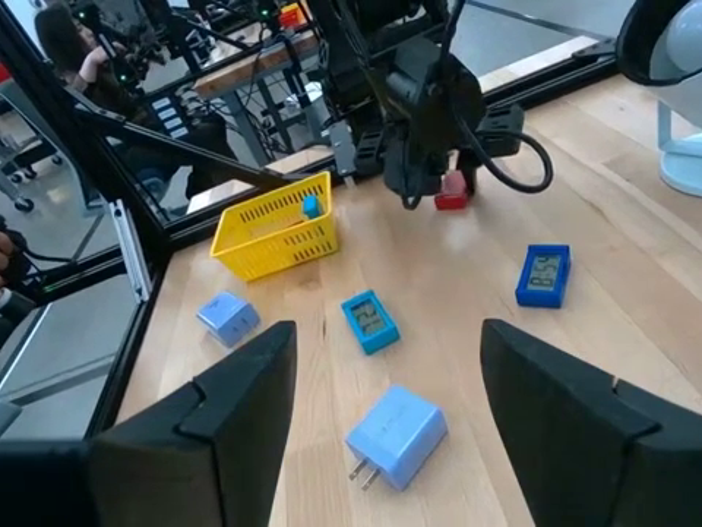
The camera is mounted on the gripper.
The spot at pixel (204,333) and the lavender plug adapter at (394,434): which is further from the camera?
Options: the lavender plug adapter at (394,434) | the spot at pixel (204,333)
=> the spot at pixel (204,333)
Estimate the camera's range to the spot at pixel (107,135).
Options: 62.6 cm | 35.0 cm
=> 62.6 cm
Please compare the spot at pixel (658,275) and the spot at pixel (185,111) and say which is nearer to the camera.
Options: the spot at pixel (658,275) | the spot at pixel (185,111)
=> the spot at pixel (658,275)
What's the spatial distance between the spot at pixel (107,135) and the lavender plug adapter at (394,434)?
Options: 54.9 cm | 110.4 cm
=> 54.9 cm
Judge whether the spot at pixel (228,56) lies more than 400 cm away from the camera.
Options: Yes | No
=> No
